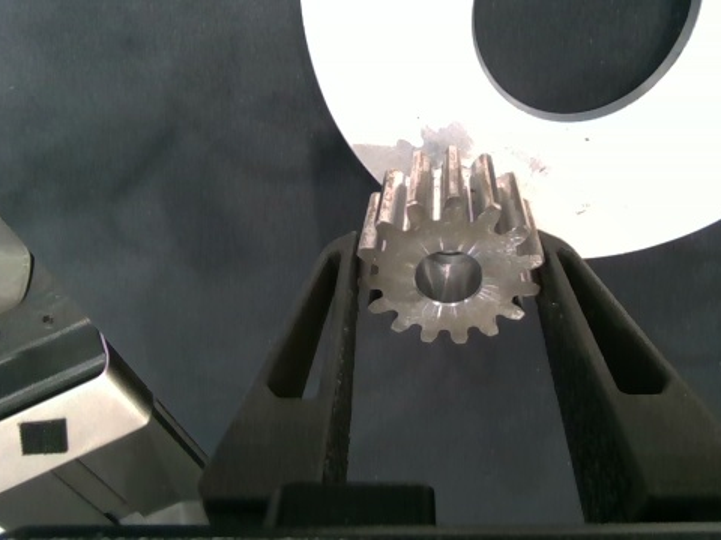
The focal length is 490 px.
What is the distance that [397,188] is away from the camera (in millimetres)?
115

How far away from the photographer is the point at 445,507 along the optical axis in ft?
0.844

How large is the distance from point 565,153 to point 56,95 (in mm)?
164

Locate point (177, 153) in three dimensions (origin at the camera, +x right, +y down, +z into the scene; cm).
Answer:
(-6.2, -4.0, 17.1)

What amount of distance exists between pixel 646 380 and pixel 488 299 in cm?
4.0

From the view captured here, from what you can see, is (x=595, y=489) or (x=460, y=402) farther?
(x=460, y=402)

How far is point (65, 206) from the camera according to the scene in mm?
198

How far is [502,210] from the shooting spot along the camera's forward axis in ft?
0.348

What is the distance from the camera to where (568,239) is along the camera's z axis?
14.1cm

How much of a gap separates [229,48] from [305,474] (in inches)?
4.92

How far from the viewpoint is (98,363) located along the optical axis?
1.109ft

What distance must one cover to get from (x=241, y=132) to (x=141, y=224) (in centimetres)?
6.3

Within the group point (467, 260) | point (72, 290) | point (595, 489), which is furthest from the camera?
point (72, 290)

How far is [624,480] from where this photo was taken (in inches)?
2.61

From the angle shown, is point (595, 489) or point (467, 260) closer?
point (595, 489)

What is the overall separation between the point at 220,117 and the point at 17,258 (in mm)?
228

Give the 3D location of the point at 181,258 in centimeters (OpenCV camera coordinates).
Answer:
(-7.1, -0.4, 19.9)

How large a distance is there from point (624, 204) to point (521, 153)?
0.107 ft

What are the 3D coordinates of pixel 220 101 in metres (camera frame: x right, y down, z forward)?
(-0.043, -0.053, 0.156)

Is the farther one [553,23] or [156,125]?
[156,125]

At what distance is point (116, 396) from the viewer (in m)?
0.346

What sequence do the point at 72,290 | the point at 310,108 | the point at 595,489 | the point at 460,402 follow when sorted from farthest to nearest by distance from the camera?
the point at 72,290 > the point at 460,402 > the point at 310,108 > the point at 595,489

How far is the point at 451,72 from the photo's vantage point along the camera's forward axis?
0.122 m
